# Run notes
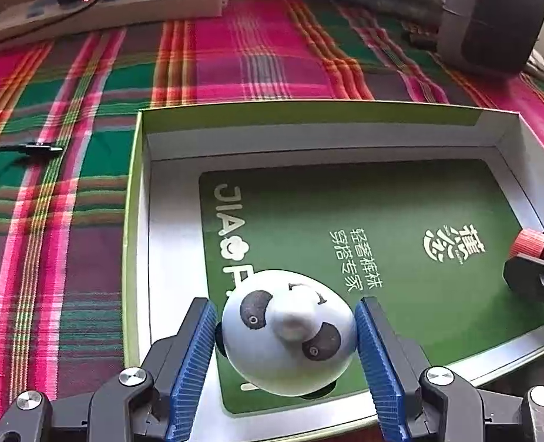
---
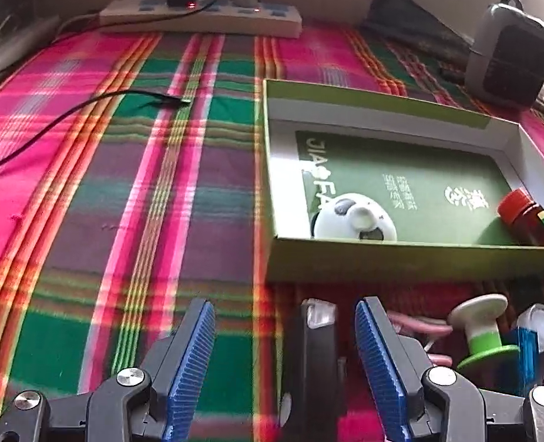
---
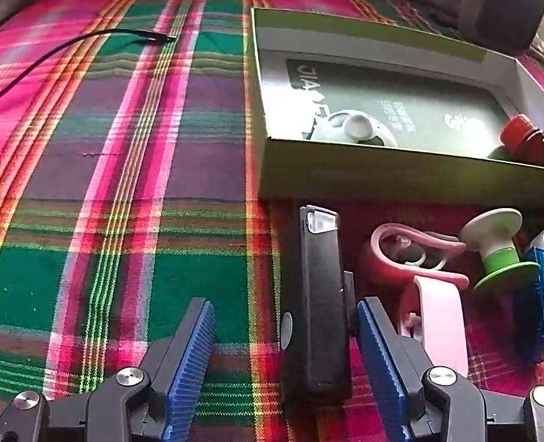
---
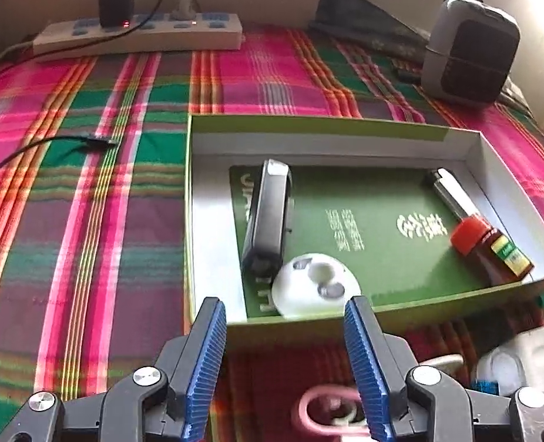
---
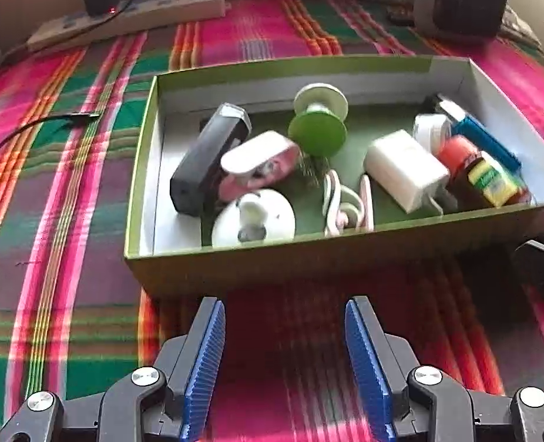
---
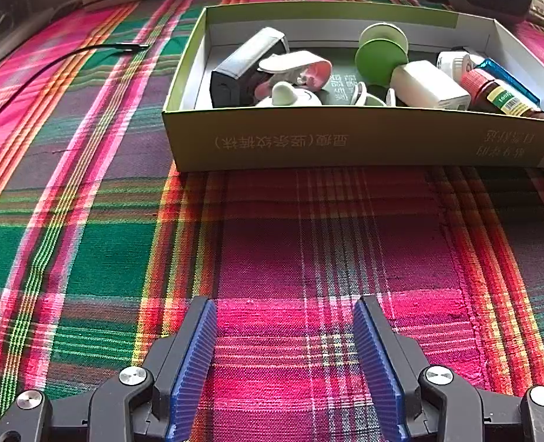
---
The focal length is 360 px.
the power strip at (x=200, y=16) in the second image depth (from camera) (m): 0.380
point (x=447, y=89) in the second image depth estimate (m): 0.395
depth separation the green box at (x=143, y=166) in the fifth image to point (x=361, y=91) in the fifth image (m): 0.074
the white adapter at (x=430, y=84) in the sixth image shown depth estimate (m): 0.180
